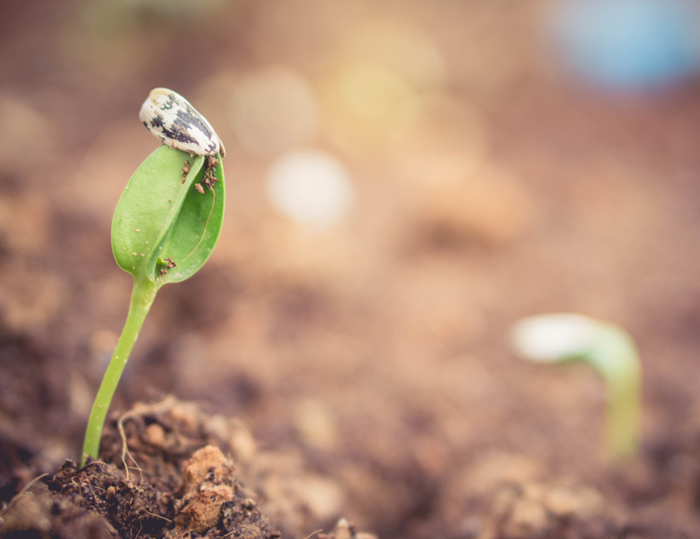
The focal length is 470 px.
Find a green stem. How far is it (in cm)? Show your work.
Location: (116, 364)
Endpoints: (80, 465), (147, 279)
Apparent size = √((147 - 80)² + (465 - 279)²) = 198 px
Actual size ≈ 2.8 cm
Depth = focal length × actual size / apparent size = 470 × 2.8 / 198 = 6.6 cm
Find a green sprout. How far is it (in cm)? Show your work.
Location: (161, 231)
Endpoints: (83, 463), (198, 113)
Apparent size = √((198 - 83)² + (463 - 113)²) = 368 px
Actual size ≈ 4.9 cm
Depth = focal length × actual size / apparent size = 470 × 4.9 / 368 = 6.3 cm
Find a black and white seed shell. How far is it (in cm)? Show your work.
Location: (179, 123)
Endpoints: (146, 99), (223, 155)
Apparent size = √((223 - 146)² + (155 - 99)²) = 95 px
Actual size ≈ 1.2 cm
Depth = focal length × actual size / apparent size = 470 × 1.2 / 95 = 5.9 cm
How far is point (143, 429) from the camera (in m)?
0.08
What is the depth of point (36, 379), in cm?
9.4
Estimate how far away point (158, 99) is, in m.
0.06
